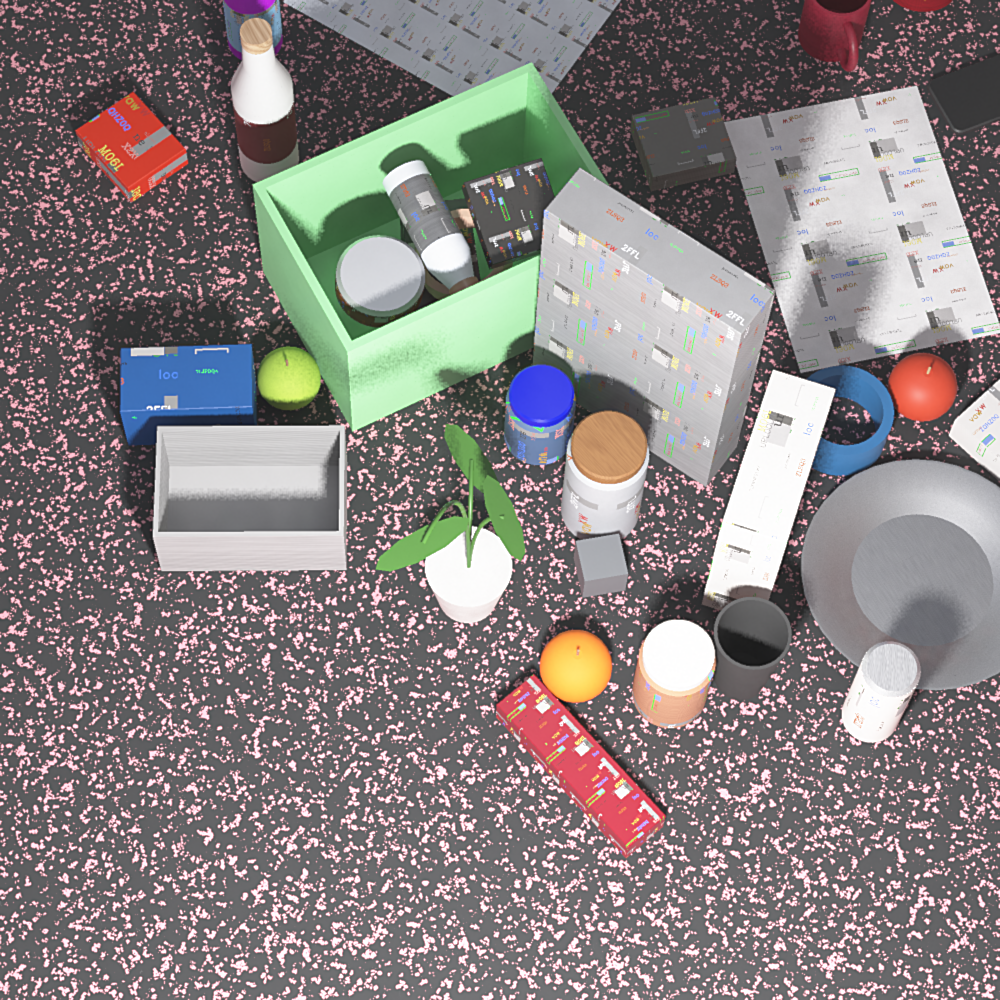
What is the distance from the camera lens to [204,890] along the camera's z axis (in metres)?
2.40

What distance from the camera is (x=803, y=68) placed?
276.6 centimetres

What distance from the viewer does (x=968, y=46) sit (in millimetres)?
2782

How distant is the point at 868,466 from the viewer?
2580 millimetres

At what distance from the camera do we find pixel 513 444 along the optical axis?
2.55 m

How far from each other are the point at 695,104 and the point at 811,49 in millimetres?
151

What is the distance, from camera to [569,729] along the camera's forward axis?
2427mm

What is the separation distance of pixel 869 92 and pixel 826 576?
0.56 meters

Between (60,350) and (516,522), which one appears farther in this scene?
(60,350)

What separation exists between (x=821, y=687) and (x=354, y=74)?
0.81m

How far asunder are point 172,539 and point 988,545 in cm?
78.0

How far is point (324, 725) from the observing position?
246.1 cm

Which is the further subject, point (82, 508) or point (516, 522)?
point (82, 508)

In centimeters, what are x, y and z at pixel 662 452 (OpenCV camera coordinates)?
(15.8, -4.6, 256.7)

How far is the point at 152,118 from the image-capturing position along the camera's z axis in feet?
8.82

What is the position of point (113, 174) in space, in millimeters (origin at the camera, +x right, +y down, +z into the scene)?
(-391, -329, 2667)

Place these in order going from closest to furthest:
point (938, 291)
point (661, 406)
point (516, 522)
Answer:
1. point (516, 522)
2. point (661, 406)
3. point (938, 291)
